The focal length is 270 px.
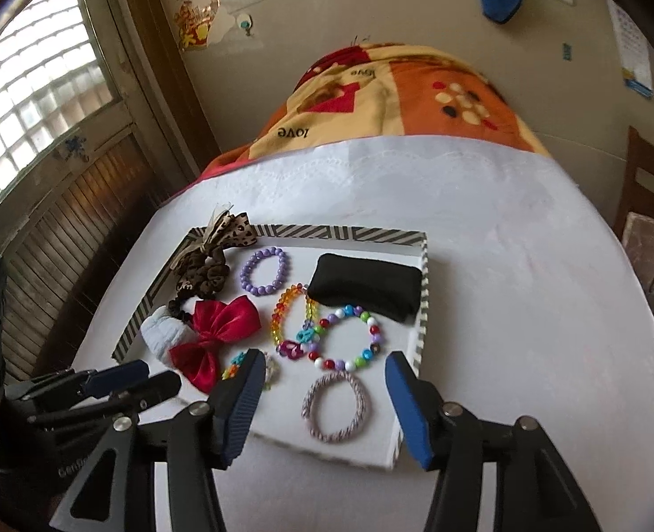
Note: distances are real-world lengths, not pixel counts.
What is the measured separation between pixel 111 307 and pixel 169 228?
7.06 inches

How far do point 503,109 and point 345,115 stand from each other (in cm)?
32.1

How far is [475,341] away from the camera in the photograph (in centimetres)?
21.9

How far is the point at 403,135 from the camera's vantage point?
14.20 inches

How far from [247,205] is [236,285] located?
135 mm

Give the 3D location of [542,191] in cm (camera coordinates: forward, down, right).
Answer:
(29.5, -11.7, 31.6)

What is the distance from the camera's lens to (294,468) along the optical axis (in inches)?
6.85

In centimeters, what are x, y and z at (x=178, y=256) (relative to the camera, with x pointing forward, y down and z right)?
(33.0, -1.6, -20.2)

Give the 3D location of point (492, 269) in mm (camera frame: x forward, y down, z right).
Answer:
(266, 1, 186)

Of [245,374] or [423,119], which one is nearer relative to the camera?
[245,374]

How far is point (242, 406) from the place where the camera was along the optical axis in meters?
0.08

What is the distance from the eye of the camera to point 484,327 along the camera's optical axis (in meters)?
0.23

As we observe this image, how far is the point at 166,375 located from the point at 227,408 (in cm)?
10.2

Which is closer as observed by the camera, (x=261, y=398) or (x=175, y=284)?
(x=261, y=398)

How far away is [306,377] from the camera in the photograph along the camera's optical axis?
0.752 feet

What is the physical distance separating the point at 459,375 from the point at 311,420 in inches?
5.24

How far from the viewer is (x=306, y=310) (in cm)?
27.6

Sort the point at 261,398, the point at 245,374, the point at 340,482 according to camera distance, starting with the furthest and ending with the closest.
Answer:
1. the point at 261,398
2. the point at 340,482
3. the point at 245,374

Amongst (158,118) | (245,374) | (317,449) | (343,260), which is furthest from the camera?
(158,118)

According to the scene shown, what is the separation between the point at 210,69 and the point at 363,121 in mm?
530

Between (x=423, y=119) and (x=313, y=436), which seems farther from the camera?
(x=423, y=119)

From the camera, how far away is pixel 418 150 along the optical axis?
13.60 inches

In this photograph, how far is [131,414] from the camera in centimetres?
10.1
